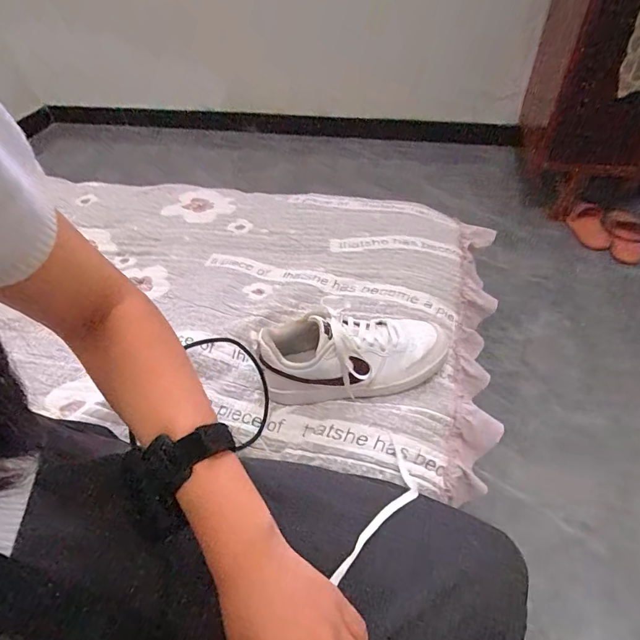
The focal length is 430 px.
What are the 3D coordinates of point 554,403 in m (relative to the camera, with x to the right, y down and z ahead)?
(0.570, 0.203, 1.034)

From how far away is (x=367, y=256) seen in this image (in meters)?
0.722

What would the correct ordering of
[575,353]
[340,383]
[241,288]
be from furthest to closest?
[575,353] → [241,288] → [340,383]

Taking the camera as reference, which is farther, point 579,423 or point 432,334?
point 579,423

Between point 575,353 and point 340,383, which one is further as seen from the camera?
point 575,353

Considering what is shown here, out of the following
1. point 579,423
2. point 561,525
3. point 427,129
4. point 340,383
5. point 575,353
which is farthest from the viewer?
point 427,129

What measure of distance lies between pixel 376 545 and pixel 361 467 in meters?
0.125

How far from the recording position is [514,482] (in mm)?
911

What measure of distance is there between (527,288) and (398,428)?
3.376ft

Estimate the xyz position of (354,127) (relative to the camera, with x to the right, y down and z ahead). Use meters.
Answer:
(0.152, -0.851, 1.883)

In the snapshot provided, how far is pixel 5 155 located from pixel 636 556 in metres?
1.075

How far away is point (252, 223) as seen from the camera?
31.17 inches

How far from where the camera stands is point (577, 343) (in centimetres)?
116.1

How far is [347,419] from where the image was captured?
1.693ft

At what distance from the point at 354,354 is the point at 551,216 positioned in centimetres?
160.2

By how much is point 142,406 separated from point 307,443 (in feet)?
0.802

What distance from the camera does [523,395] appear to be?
3.452ft

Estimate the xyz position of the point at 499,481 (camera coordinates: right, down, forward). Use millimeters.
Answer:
(386, 348, 916)

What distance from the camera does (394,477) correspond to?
0.480 meters

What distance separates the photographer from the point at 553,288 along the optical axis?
1342 mm

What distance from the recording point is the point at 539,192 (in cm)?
173.6

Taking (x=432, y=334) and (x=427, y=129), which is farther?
(x=427, y=129)

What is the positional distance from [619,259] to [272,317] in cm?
129.8
